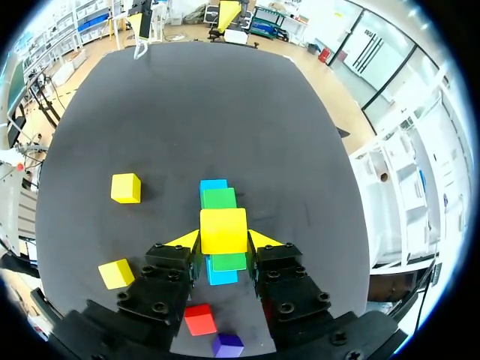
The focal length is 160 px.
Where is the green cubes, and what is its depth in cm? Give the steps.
Pixel: (219, 198)
Endpoints: (201, 199), (234, 197)
Span in the image = √((234 − 201)² + (199 − 197)²) = 33 px
Actual span ≈ 3.0 cm
Depth = focal length × actual span ÷ span in the image = 160 × 3.0 ÷ 33 = 14.5 cm
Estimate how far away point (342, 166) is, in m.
0.28
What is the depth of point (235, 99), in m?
0.28
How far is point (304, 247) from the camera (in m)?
0.20
